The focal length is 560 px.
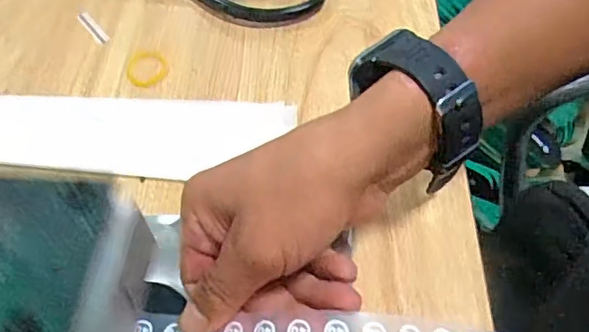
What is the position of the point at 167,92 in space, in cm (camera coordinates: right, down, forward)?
(-8.3, -4.8, 36.5)

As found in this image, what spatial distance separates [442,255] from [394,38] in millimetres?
112

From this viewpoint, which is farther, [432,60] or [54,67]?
[54,67]

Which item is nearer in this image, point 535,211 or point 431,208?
point 431,208

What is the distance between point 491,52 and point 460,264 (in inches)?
4.17

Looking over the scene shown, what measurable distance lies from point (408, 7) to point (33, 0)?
295 millimetres

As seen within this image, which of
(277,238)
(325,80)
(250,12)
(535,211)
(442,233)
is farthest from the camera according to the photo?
(535,211)

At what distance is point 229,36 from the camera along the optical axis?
15.86 inches

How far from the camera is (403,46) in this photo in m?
0.250

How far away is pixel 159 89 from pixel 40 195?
0.156 metres

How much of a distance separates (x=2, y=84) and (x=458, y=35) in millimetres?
307

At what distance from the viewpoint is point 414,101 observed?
0.755 feet

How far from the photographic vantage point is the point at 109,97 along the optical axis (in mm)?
364

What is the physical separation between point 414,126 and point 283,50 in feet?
0.579

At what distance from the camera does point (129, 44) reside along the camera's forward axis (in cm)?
40.2

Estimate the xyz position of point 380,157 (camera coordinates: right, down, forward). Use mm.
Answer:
(35, -3, 229)

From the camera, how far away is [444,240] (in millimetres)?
291

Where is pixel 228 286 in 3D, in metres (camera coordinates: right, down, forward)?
(-0.028, 0.051, 0.239)

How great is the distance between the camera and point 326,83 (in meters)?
0.366

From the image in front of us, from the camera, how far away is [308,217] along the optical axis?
22.4 centimetres

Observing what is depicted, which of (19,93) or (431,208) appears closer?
(431,208)

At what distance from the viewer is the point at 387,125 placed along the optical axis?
22.9cm

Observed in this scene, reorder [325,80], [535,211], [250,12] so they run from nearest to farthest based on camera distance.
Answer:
[325,80] → [250,12] → [535,211]
